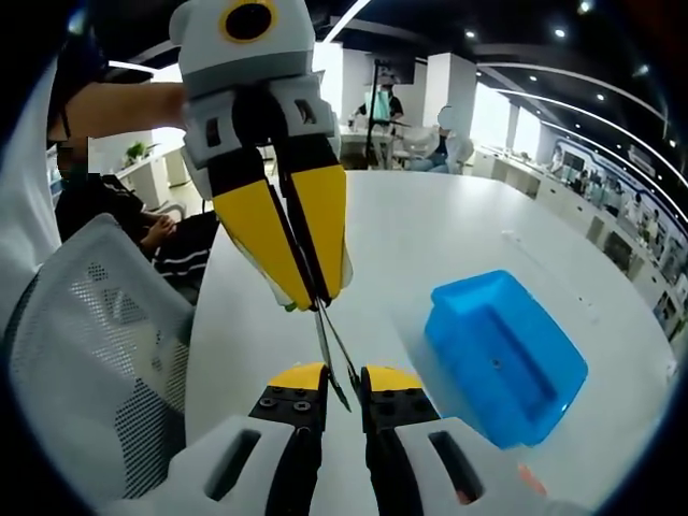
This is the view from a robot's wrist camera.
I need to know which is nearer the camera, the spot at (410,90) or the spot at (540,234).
It's the spot at (540,234).
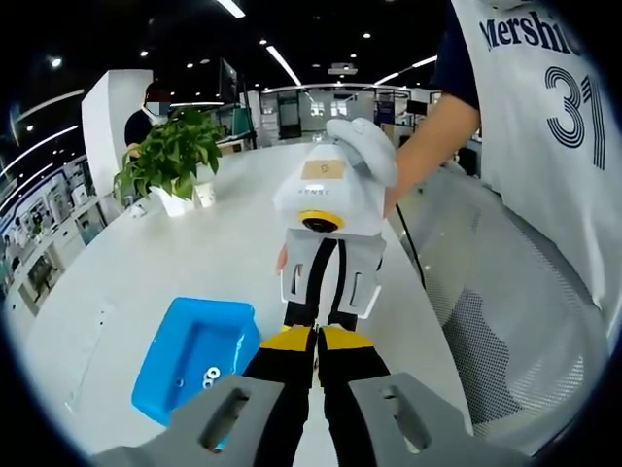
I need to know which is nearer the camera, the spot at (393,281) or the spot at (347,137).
It's the spot at (347,137).
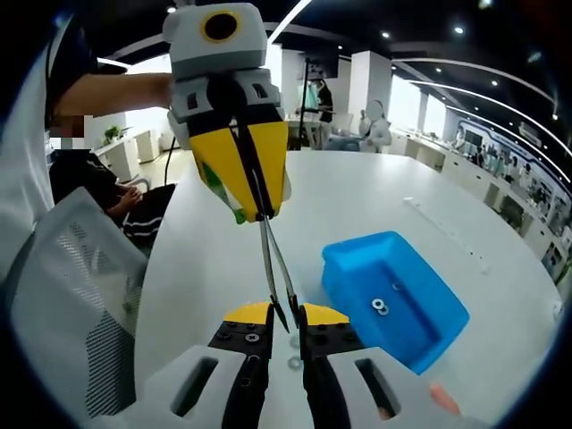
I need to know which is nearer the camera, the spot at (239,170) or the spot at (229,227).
It's the spot at (239,170).
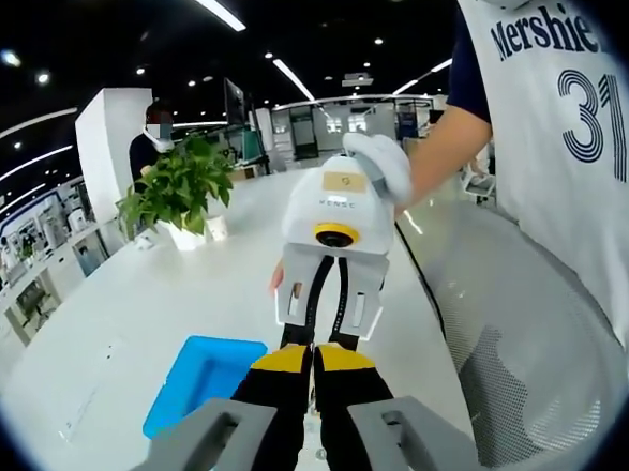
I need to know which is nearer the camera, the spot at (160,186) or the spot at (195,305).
It's the spot at (195,305).
